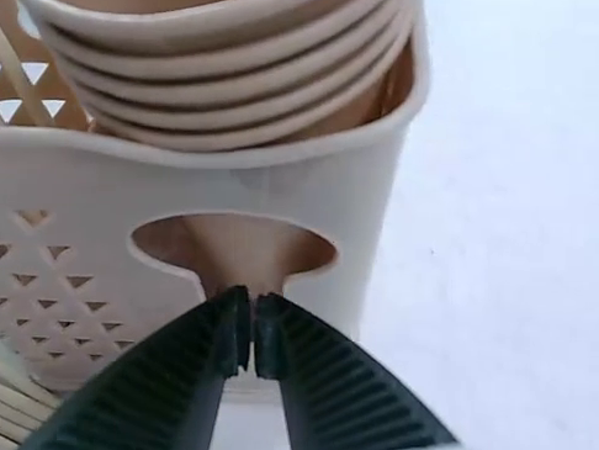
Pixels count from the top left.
How far apart, point to point, are the spot at (0, 347) and the spot at (349, 38) in m?
Answer:
Around 0.227 m.
what depth is the spot at (545, 259) at
(Unit: m)
Answer:
Around 0.264 m.
Need depth of the spot at (565, 441) from the camera. (Unit: m)
Answer:
Around 0.220 m.
Next, the distance between the spot at (487, 49) and the spot at (565, 441). (Unit: m)
Answer:
Around 0.225 m.
The spot at (349, 38) and the spot at (0, 347): which one is nearer to the camera?
Answer:
The spot at (349, 38).
How far are the spot at (499, 397) and the spot at (545, 259) from each other in m?
Answer:
Around 0.071 m.
At what distance from the camera does the spot at (487, 49) appear in m?
Answer:
Around 0.344 m.
